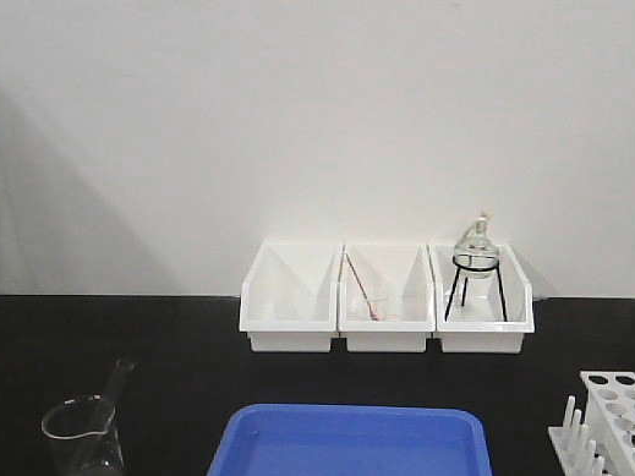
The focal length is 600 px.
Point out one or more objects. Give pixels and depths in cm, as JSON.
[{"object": "glass flask", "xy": [477, 252], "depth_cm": 101.8}, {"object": "small clear beaker in bin", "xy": [366, 306], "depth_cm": 111.4}, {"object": "clear glass beaker", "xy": [91, 458], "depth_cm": 72.9}]
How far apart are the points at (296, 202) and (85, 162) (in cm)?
38.8
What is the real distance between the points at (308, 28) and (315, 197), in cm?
28.4
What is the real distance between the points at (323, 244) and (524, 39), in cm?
49.5
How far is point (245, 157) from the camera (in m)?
1.075
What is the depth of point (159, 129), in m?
1.067
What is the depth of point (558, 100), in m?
1.039
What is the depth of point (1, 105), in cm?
103.8
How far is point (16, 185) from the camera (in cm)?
109.7
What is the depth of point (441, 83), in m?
1.023
